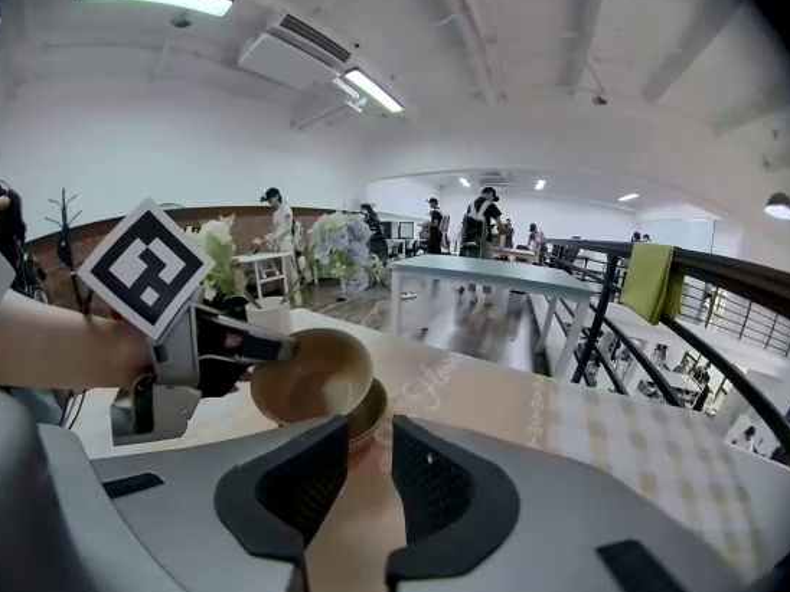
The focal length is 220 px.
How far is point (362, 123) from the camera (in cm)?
346.7
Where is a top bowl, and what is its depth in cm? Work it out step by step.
Position in the image: (304, 373)
Edges: (250, 384), (373, 364)
Size in pixels = sqrt((373 - 250)**2 + (384 - 364)**2) = 125 px
True size ~ 12.3 cm
Distance = focal length * true size / size in pixels = 220 * 12.3 / 125 = 21.6 cm
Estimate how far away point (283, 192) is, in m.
2.90
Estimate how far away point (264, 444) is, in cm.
7.1
